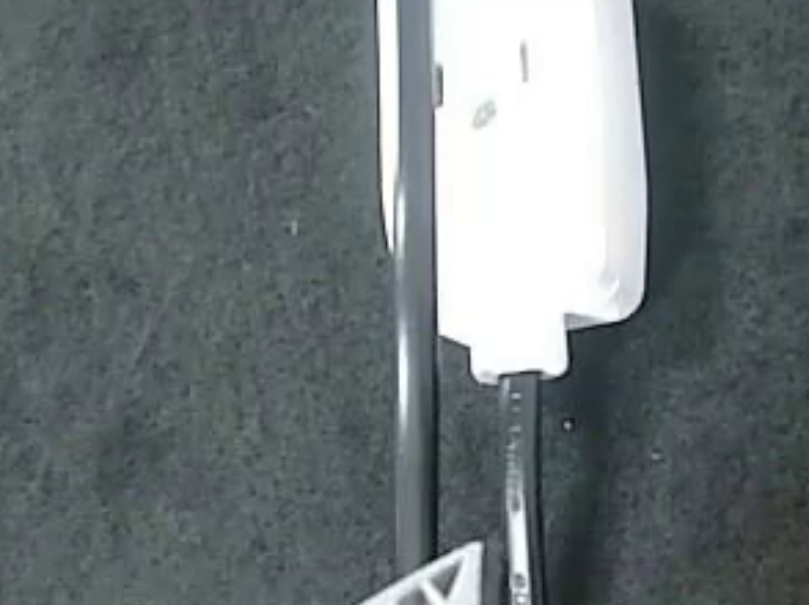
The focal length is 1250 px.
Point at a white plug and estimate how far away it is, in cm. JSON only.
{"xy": [540, 155], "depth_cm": 14.8}
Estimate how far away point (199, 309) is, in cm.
18.8
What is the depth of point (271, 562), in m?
0.175
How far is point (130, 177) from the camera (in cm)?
19.8
